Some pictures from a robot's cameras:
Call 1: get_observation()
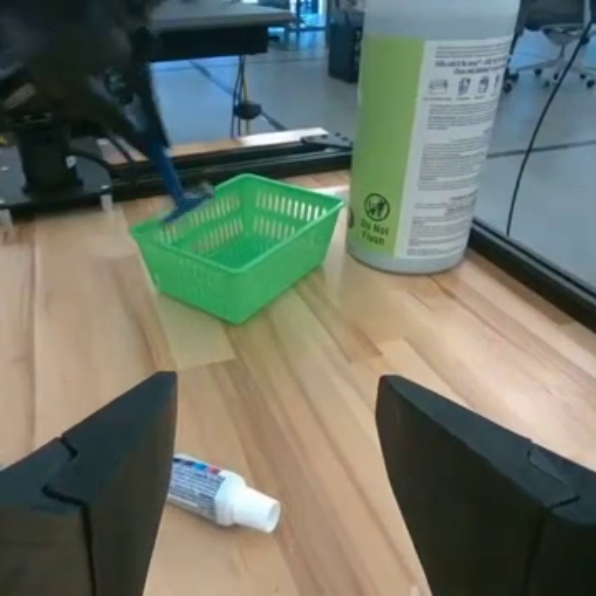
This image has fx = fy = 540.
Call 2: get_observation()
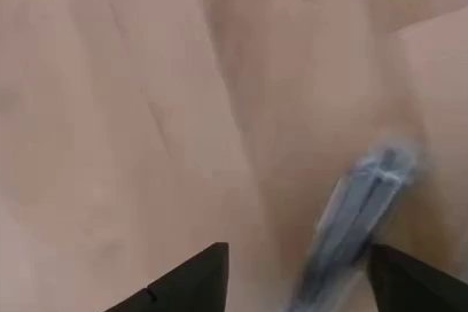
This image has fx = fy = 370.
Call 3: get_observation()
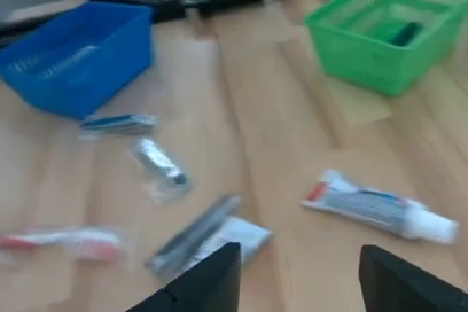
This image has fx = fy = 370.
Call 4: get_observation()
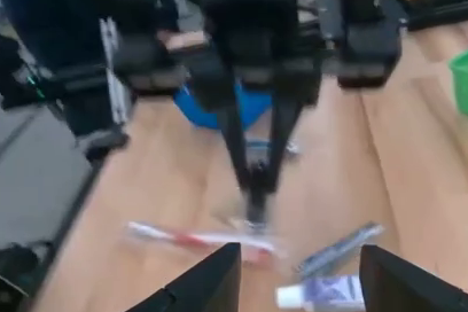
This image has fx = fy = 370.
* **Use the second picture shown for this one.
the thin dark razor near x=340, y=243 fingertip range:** 1.0 cm
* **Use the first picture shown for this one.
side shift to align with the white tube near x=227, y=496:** left: 1.5 cm
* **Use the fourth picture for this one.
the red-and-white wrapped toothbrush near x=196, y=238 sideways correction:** left: 8.3 cm
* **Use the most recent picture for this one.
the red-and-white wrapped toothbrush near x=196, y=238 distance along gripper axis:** 21.7 cm
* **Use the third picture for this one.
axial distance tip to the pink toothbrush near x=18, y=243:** 15.3 cm
